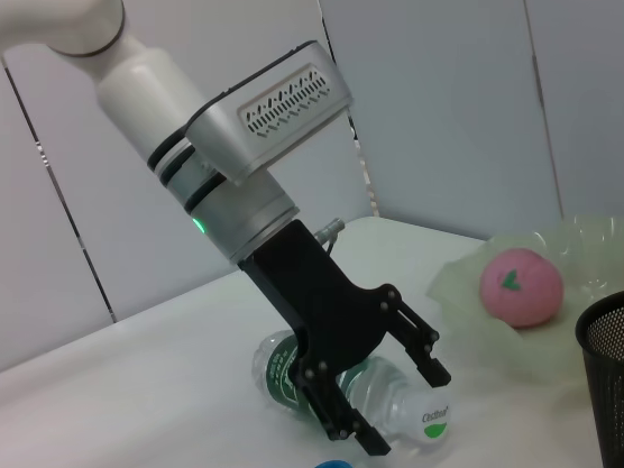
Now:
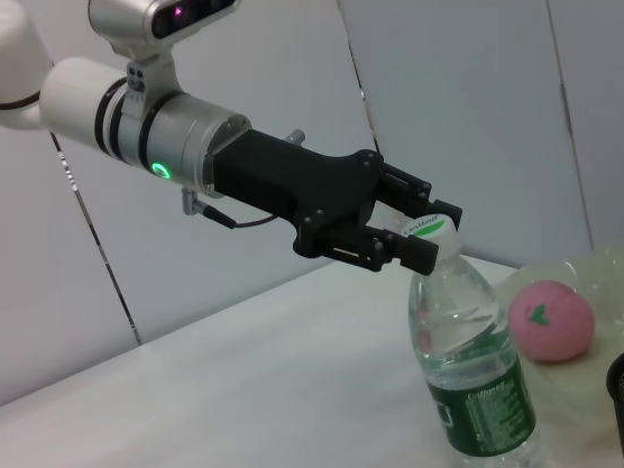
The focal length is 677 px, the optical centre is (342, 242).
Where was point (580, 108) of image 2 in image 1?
[550, 80]
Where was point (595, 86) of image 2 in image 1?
[564, 58]
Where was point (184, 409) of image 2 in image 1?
[161, 380]
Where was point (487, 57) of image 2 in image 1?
[460, 32]
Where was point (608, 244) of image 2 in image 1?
[577, 214]
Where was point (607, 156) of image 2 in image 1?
[576, 127]
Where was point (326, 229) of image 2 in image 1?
moved
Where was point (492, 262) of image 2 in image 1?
[464, 236]
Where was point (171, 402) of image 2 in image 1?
[147, 375]
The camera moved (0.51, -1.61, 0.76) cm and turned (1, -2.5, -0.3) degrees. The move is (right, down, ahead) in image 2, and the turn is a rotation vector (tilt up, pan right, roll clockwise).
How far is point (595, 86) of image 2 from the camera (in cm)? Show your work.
In image 1: (564, 58)
Lens distortion: small
Without the rotation = (564, 58) rotated by (-1, 2.5, 0.3) degrees = (597, 69)
Disparity in y = 69 - 86 = -17 px
Pixels from centre = 69 - 242 = -173 px
Depth = (focal length * move down - pixels from centre * move ahead) / disparity = (677 * (-1.61) - (-173) * 0.76) / (-17) = (-1089.97 - (-131.48)) / (-17) = -958.49 / (-17) = 56.4 cm
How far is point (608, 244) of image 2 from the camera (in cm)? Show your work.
In image 1: (577, 214)
Lens distortion: small
Without the rotation = (577, 214) rotated by (-1, 2.5, 0.3) degrees = (611, 227)
Disparity in y = 227 - 244 = -17 px
Pixels from centre = 227 - 242 = -15 px
Depth = (focal length * move down - pixels from centre * move ahead) / disparity = (677 * (-1.61) - (-15) * 0.76) / (-17) = (-1089.97 - (-11.4)) / (-17) = -1078.57 / (-17) = 63.4 cm
